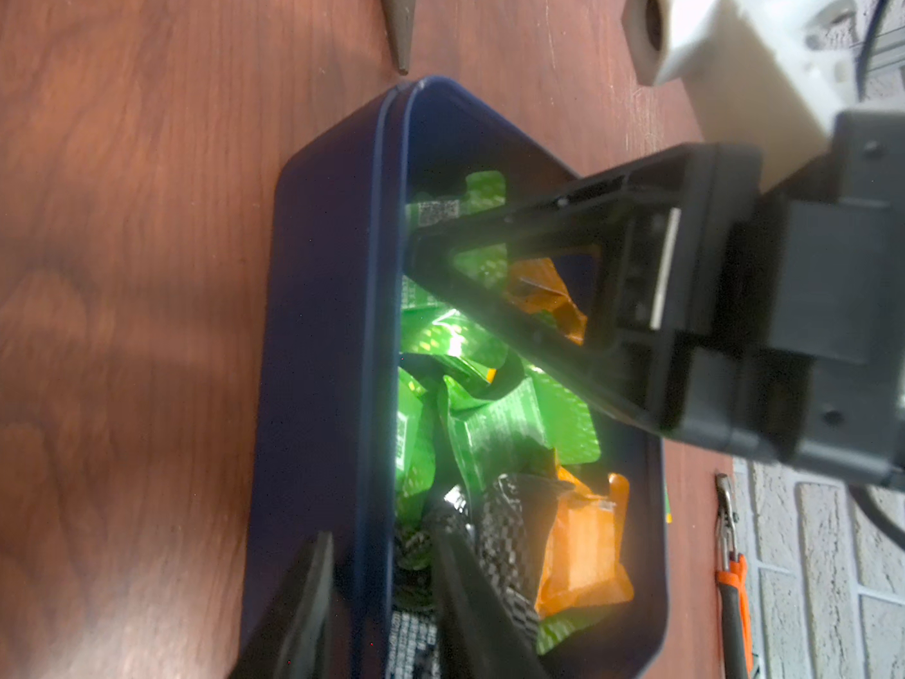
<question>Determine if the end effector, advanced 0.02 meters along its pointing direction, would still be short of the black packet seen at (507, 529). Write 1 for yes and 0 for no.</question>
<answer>1</answer>
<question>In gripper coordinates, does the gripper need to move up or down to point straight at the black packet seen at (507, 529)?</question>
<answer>Down</answer>
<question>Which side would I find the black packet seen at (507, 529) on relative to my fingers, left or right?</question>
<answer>Right</answer>
